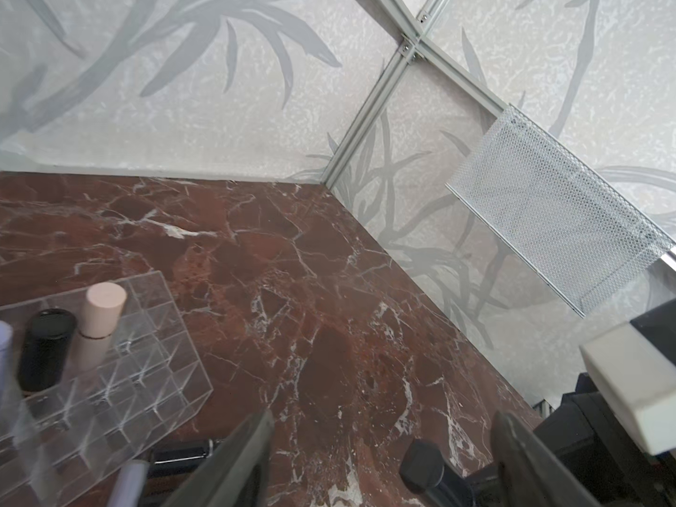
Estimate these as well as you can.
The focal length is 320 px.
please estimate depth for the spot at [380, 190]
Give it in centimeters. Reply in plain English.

It's 82.3 cm away.

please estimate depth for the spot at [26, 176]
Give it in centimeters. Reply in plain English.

It's 38.1 cm away.

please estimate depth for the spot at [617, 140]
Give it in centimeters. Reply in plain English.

It's 54.0 cm away.

